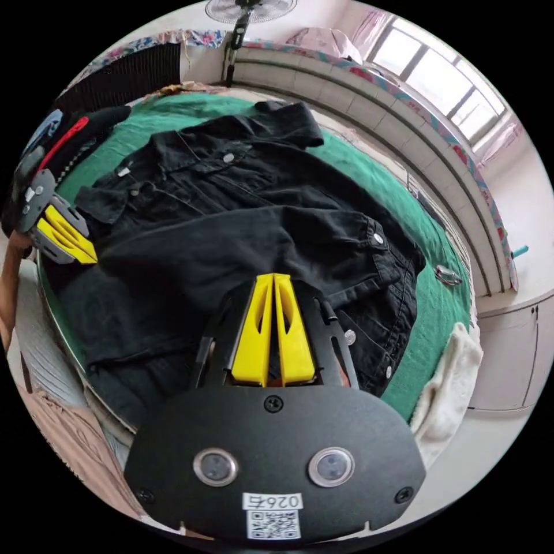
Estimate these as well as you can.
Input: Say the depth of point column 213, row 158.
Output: about 25.6 cm
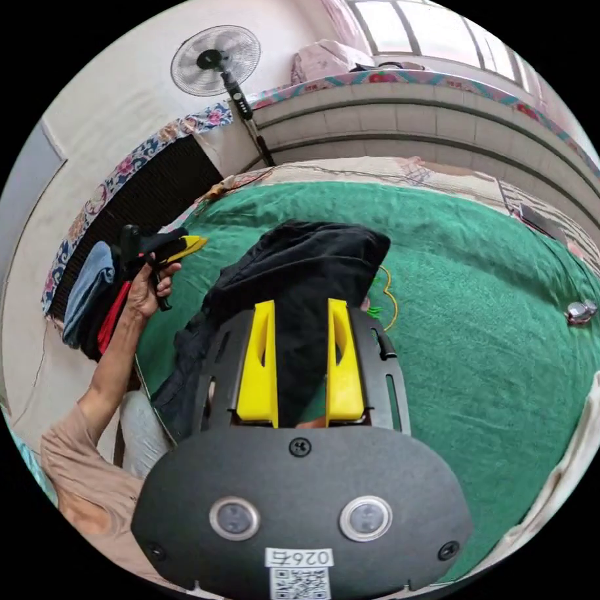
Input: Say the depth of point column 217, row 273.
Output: about 51.2 cm
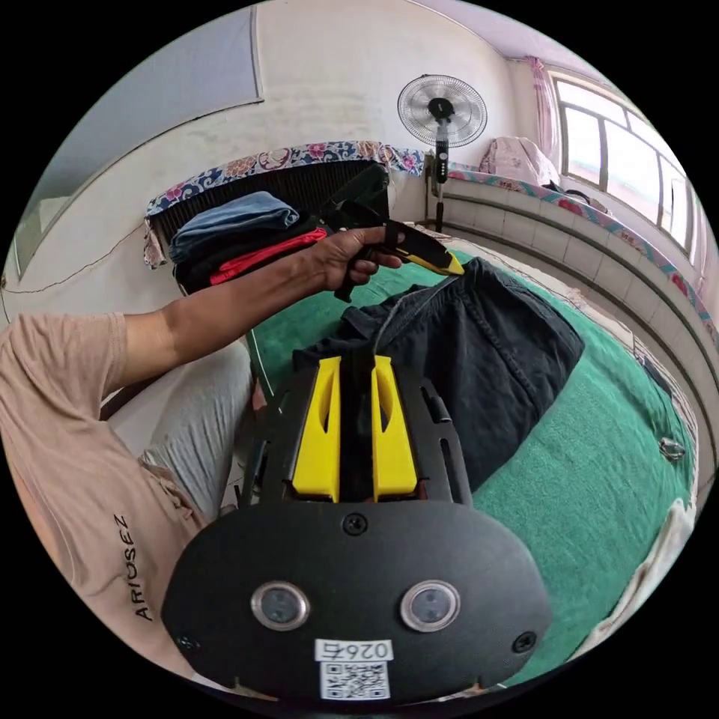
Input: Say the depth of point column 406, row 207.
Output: about 142.5 cm
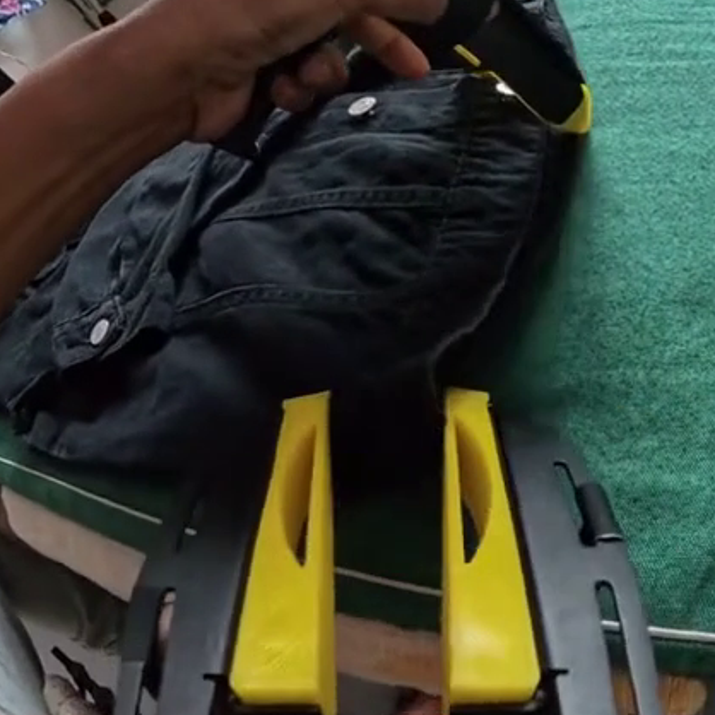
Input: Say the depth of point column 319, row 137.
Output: about 34.0 cm
